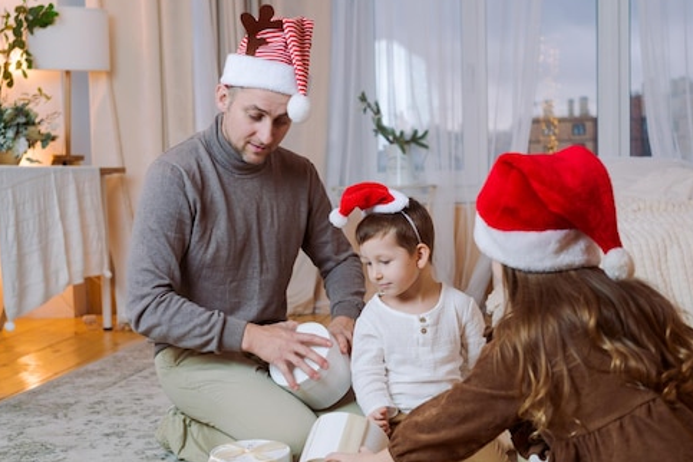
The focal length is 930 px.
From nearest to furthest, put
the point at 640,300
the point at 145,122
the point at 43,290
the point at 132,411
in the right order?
1. the point at 640,300
2. the point at 132,411
3. the point at 43,290
4. the point at 145,122

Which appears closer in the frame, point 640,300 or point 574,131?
point 640,300

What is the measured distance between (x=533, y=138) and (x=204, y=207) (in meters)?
2.92

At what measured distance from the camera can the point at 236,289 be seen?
6.78 feet

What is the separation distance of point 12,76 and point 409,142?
1.79m

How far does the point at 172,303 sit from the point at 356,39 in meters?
2.91

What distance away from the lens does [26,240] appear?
3.43m

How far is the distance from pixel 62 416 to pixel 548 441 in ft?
5.61

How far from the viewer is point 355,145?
179 inches

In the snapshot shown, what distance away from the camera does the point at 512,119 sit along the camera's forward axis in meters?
4.41

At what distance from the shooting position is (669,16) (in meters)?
4.39

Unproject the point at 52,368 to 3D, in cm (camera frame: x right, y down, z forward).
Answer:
(-103, 48, 327)

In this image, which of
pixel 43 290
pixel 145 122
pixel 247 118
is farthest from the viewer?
pixel 145 122

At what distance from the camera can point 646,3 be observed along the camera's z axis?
14.4ft

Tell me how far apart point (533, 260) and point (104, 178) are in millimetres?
3118

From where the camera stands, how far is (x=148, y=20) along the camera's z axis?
412cm

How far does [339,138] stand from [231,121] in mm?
2594

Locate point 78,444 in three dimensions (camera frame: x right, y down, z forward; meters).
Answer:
(-0.65, 0.52, 2.28)

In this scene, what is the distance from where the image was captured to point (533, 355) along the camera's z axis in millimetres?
1170

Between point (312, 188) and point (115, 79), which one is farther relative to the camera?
point (115, 79)

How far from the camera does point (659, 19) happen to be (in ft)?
14.4

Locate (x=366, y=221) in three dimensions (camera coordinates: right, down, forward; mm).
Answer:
(41, -19, 1905)
